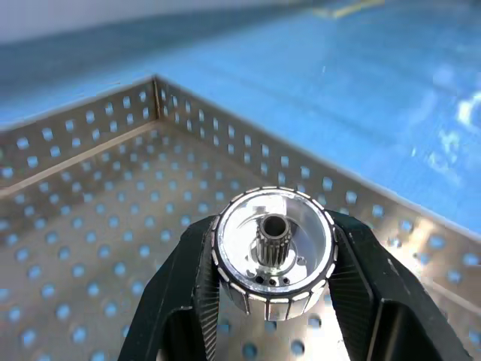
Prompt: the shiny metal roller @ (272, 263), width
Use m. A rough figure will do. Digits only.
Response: 0.03

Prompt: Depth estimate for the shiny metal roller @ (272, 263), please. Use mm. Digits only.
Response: 84

